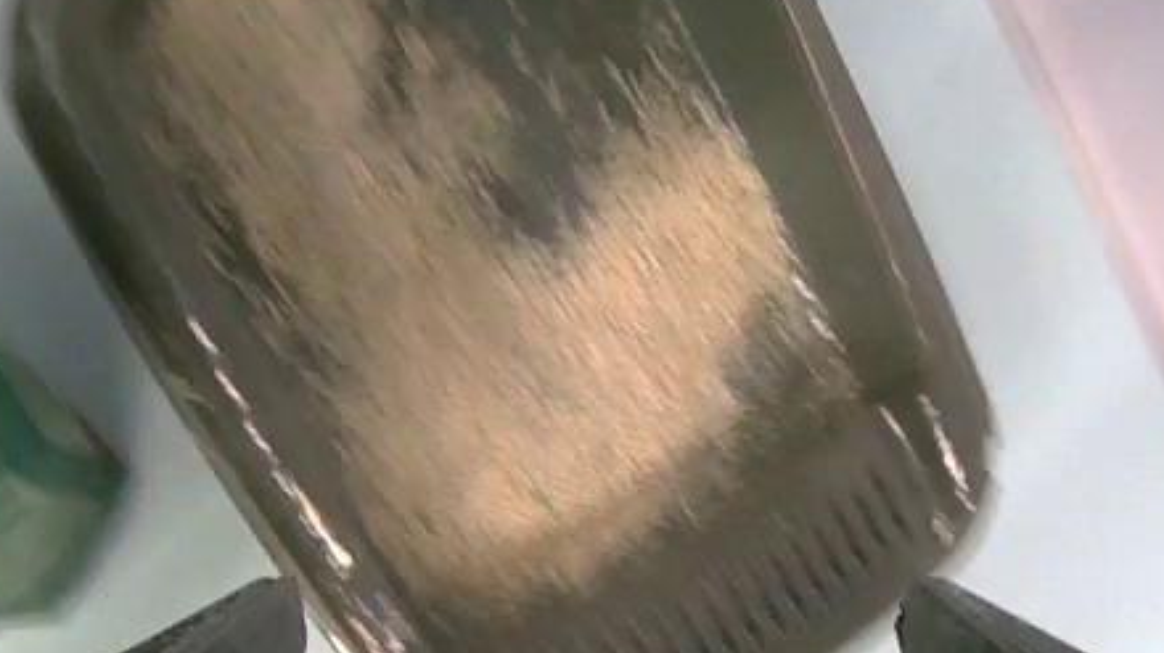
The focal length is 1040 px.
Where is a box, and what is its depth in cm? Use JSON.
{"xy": [734, 651], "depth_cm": 38.5}
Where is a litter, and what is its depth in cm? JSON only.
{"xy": [517, 363], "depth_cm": 41.8}
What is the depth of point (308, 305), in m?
0.403
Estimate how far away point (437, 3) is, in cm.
40.0
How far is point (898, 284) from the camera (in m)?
0.372
